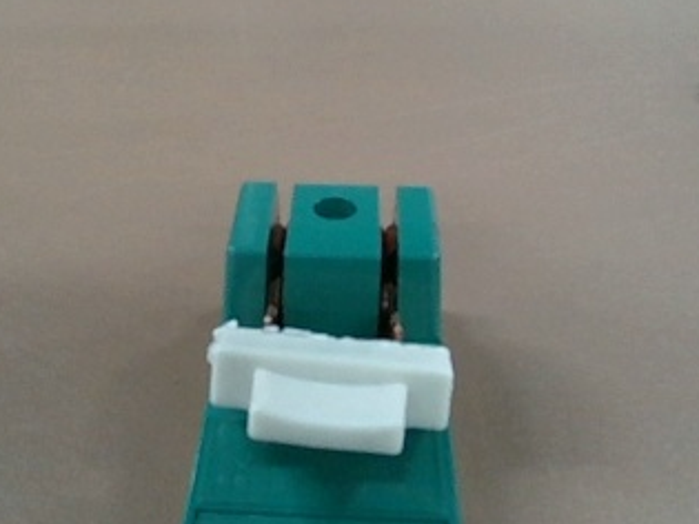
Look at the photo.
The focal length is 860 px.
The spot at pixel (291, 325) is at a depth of 16.4 centimetres.
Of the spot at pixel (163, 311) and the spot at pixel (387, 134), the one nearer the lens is the spot at pixel (163, 311).
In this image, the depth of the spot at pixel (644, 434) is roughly 19.3 centimetres.
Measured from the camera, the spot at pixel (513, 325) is 22.3 centimetres away.
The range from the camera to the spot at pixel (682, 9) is 43.4 centimetres.
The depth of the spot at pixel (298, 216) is 17.3 centimetres.
